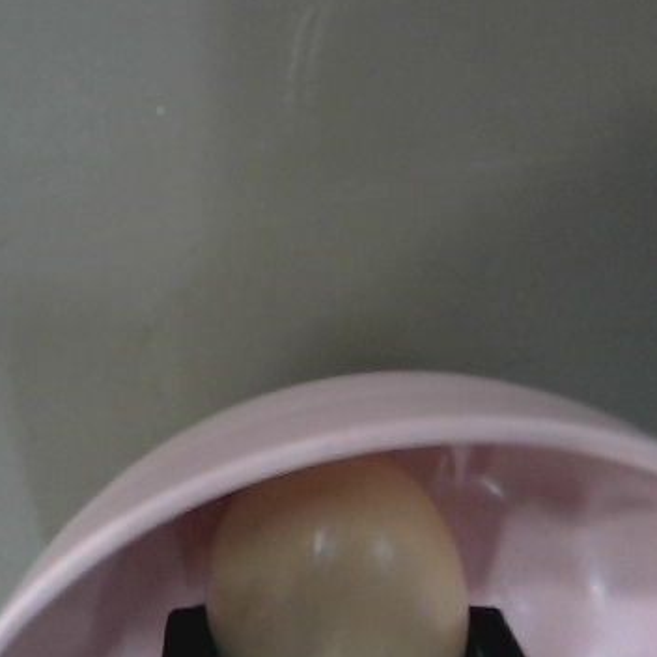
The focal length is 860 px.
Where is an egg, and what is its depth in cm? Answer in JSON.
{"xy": [338, 598], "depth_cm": 13.2}
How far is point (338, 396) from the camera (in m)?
0.14
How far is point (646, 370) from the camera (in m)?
0.16
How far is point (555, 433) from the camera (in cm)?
11.9
